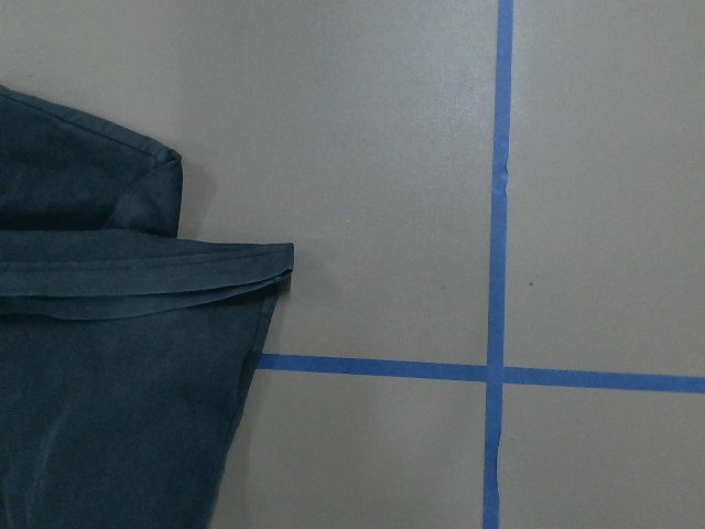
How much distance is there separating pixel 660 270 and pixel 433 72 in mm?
192

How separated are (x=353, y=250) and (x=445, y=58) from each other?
0.467ft

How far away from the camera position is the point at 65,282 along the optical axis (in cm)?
31.7

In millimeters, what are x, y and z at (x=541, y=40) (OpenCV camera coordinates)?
(124, -147, 337)

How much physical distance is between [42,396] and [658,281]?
1.285 feet

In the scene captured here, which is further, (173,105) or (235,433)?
(173,105)

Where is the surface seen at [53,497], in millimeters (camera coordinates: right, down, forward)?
(-183, 143, 308)

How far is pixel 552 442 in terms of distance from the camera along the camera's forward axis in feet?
1.010

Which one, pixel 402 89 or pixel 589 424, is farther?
pixel 402 89

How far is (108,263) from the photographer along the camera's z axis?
0.317 m

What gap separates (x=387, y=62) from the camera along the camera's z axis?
0.341 m

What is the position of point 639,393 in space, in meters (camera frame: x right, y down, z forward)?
(0.173, 0.080, 0.308)

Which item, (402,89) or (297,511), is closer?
(297,511)

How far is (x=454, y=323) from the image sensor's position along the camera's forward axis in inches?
12.55

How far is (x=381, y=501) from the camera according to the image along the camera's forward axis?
309 mm

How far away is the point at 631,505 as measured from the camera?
30.2 centimetres

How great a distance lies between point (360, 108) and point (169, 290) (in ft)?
0.558

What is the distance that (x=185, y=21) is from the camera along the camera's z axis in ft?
1.155

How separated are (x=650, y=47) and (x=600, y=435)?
251 mm

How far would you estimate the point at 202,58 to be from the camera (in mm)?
348

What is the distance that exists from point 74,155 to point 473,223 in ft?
0.876
